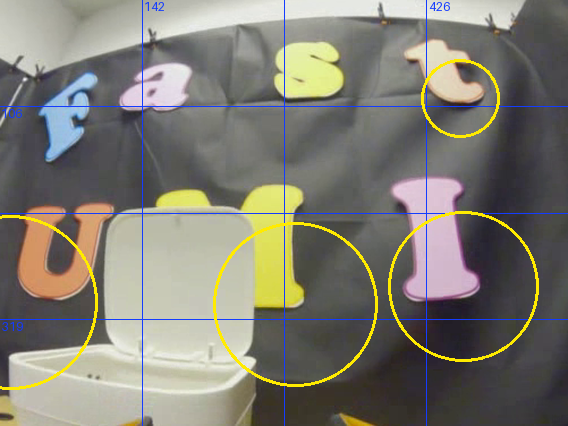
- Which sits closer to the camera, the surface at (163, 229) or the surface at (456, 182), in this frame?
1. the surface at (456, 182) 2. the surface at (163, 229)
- 2
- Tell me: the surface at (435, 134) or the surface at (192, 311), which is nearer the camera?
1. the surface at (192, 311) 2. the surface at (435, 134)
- 1
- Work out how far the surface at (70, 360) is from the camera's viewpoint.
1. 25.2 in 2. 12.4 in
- 2
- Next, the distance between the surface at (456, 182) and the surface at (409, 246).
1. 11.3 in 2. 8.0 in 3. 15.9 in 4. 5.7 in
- 2
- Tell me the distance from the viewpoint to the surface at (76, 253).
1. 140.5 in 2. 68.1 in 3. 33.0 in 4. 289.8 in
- 3
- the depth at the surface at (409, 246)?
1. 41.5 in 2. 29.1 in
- 2
